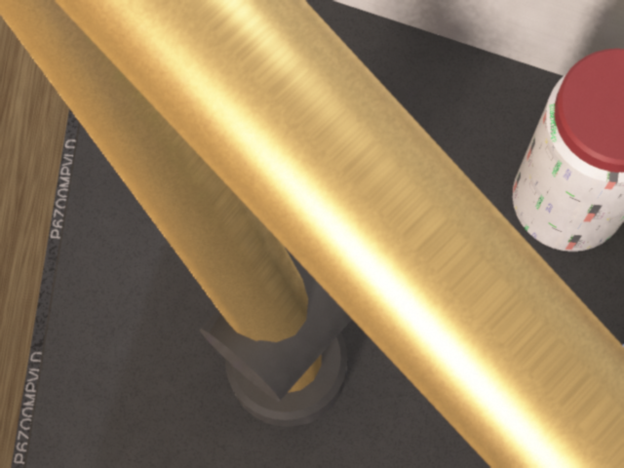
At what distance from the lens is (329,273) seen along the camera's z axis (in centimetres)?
25.8

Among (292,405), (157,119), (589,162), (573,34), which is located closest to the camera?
(157,119)

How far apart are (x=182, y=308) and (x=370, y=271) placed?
0.484 meters

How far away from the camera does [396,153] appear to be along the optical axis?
0.251 metres

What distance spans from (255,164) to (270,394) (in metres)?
0.352

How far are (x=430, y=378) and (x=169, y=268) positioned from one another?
1.605ft

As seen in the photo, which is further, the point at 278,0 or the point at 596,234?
the point at 596,234

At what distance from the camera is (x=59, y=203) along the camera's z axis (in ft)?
4.964

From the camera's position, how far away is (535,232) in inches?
28.32

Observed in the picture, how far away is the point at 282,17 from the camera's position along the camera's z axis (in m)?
0.251

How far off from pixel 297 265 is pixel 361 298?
1.040ft

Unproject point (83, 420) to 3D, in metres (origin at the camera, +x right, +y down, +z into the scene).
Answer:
(-0.141, 0.115, 0.704)

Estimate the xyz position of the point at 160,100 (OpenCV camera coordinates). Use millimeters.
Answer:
(-34, -30, 258)

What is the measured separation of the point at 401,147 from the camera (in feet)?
0.828

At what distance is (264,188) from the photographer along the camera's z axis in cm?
25.3

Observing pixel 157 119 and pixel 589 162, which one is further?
pixel 589 162

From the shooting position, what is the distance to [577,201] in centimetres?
64.3

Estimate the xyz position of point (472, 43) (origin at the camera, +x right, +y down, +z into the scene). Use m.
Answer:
(0.109, -0.130, 0.774)

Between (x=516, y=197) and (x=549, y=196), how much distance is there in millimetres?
63

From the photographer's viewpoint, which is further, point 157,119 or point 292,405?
point 292,405

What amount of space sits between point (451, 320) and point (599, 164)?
0.370m

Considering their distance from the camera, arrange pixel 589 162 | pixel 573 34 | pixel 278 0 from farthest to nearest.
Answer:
pixel 573 34 → pixel 589 162 → pixel 278 0

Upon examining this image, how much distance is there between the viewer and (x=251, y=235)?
0.489 m
